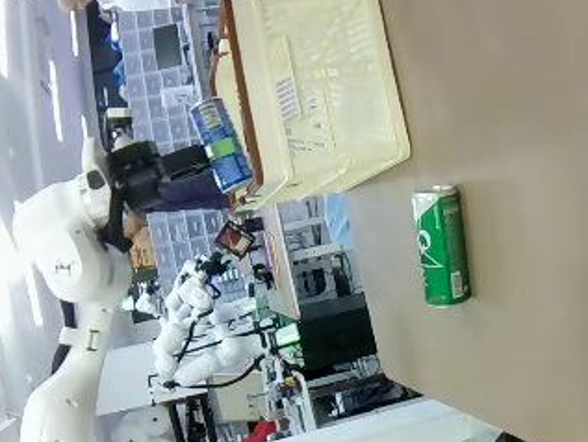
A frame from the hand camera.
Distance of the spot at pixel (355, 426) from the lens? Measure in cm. 197.7
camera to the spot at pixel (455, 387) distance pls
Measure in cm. 83.1
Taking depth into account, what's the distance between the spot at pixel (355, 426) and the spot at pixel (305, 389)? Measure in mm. 1032
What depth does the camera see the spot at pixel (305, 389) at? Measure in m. 2.991
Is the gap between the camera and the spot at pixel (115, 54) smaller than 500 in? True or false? true
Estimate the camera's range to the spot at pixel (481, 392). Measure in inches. 29.1
